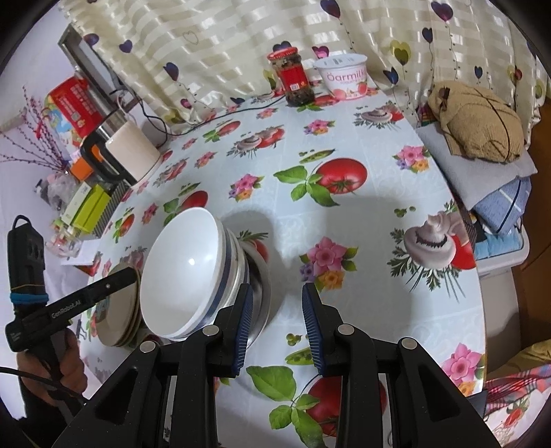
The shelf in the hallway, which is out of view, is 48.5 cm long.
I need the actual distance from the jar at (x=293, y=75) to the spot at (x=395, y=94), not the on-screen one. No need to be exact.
286 mm

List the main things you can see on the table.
White bowls, a kettle, a red jar, a small tub

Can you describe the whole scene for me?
A table is covered with a pale cloth printed with flowers, leaves and red fruit. White bowls stand on their sides on the left, with a cream kettle, a red jar and a small tub further back. Black gripper fingers reach in from the bottom, and a cushioned seat is on the right.

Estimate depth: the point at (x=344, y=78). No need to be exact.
309 mm

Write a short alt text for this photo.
A black gripper reaches over a table with a floral cloth, white bowls and a kettle.

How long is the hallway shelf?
The hallway shelf is 48.5 cm long.

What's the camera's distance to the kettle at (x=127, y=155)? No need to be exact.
454 mm

